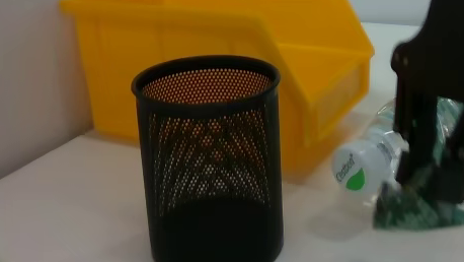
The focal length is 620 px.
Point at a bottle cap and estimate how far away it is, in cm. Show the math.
Location: (361, 166)
Edge pixels: (343, 146), (379, 189)
Size in the image = √((379 - 343)² + (189 - 146)²) = 56 px
Actual size ≈ 3.3 cm
Distance = focal length · actual size / size in the image = 620 · 3.3 / 56 = 36.5 cm
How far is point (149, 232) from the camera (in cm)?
36.0
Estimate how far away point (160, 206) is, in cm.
33.7
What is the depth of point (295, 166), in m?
0.449
